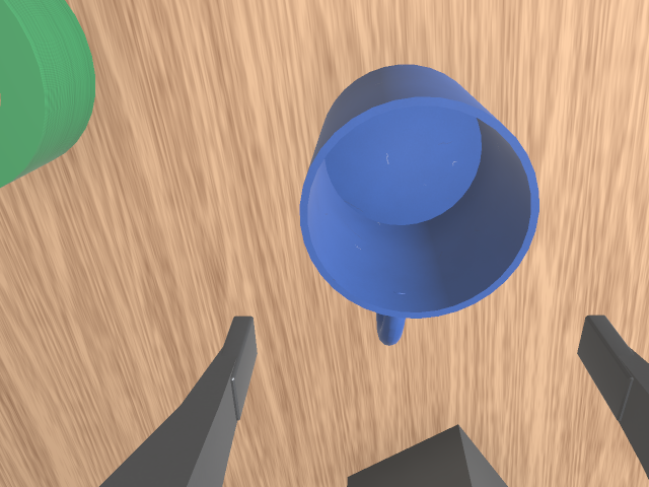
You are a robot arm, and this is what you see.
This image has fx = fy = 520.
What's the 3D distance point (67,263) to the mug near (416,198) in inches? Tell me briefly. Straight line: 8.5 in.
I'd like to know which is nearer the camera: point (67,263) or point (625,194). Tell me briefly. Pretty sure it's point (625,194).
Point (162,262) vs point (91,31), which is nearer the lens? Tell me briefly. Looks like point (91,31).
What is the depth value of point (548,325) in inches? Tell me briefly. It's about 12.7 in away.
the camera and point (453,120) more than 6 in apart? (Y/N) Y
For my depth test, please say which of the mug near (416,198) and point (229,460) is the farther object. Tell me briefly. Point (229,460) is deeper.
